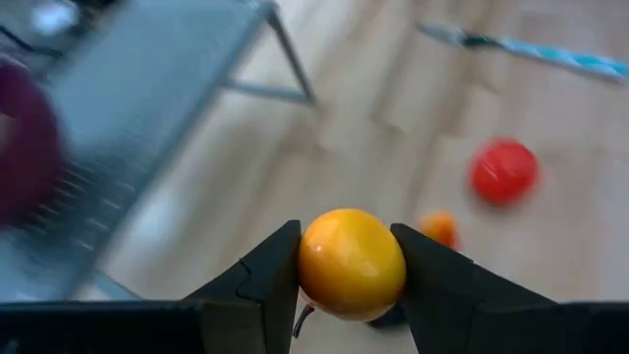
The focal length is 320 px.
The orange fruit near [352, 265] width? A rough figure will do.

The width of the orange fruit near [352, 265] is 3 centimeters.

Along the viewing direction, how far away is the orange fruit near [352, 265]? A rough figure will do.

The orange fruit near [352, 265] is at a depth of 7 centimeters.

